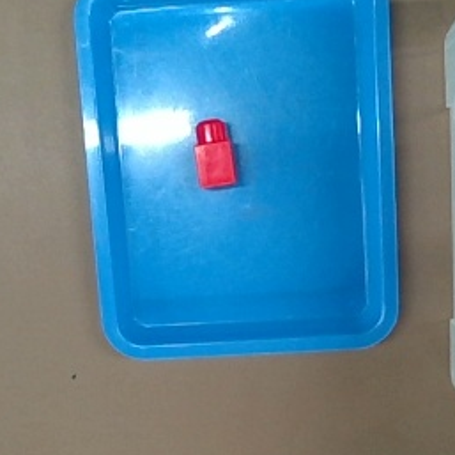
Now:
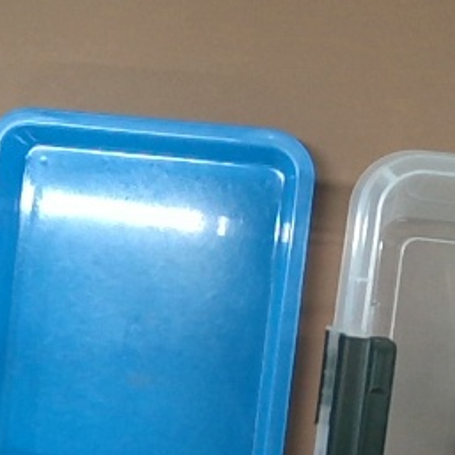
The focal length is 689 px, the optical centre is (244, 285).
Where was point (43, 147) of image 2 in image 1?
[125, 12]
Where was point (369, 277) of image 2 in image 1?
out of view
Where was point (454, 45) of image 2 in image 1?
out of view
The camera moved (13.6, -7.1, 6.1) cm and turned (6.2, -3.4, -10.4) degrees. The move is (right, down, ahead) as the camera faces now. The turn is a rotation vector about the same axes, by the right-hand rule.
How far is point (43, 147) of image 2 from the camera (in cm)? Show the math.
Match in image 1: (125, 12)
Lens distortion: small
With the camera's turn undone = (125, 12) rotated by (-6.2, 3.4, 10.4) degrees = (212, 84)
Disparity in x = 212 - 43 = 169 px
Pixels from centre = 212 - 244 = -32 px
Depth = (focal length * move right - pixels from centre * move ahead) / disparity = (689 * 13.6 - (-32) * 6.1) / 169 = (9370.4 - (-195.2)) / 169 = 9565.6 / 169 = 56.6 cm
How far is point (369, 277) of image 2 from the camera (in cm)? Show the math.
Match in image 1: out of view, so can't triangulate
Depth by eye ≈ 37.1 cm
